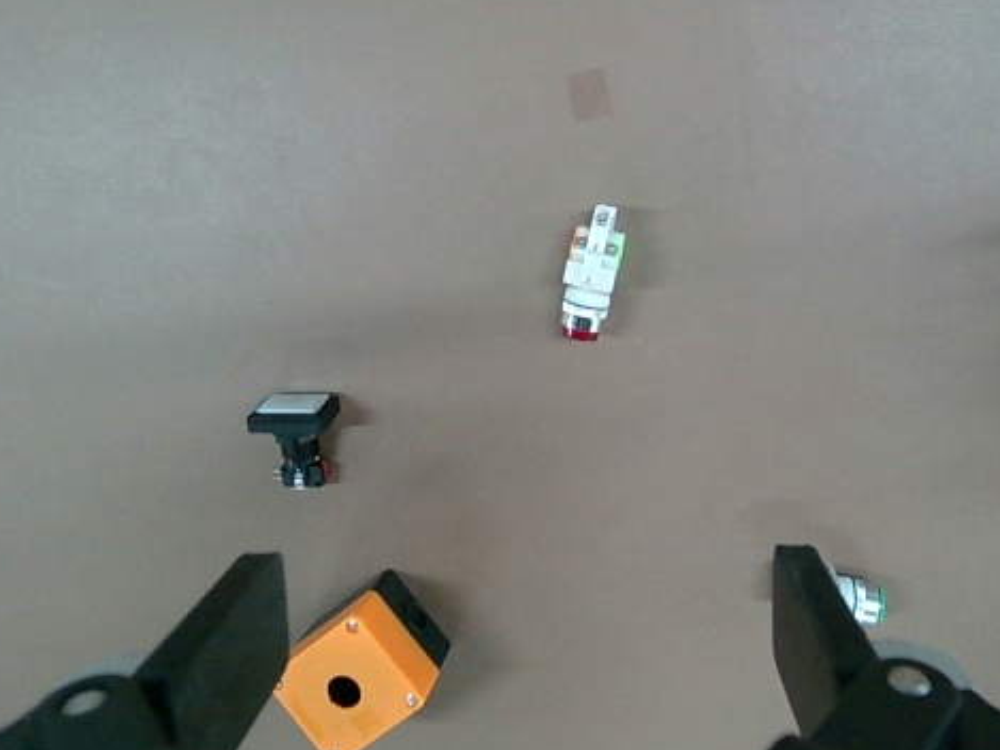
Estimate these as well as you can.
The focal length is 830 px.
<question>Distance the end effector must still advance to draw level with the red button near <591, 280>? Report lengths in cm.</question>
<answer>About 33.5 cm</answer>
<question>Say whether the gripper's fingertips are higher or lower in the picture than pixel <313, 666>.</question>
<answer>Higher</answer>
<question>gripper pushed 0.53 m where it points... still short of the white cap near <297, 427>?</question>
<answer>No</answer>
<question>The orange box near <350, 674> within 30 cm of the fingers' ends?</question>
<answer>No</answer>
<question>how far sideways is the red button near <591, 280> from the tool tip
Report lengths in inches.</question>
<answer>Right: 0.5 in</answer>
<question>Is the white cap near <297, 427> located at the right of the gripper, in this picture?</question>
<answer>No</answer>
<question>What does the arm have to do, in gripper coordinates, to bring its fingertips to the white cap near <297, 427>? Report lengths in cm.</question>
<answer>Left: 17.5 cm; down: 7.8 cm; forward: 35.5 cm</answer>
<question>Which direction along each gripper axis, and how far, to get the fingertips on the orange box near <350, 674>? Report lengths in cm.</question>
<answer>Left: 13.6 cm; down: 22.5 cm; forward: 32.3 cm</answer>
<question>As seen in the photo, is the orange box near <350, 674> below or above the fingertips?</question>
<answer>Below</answer>
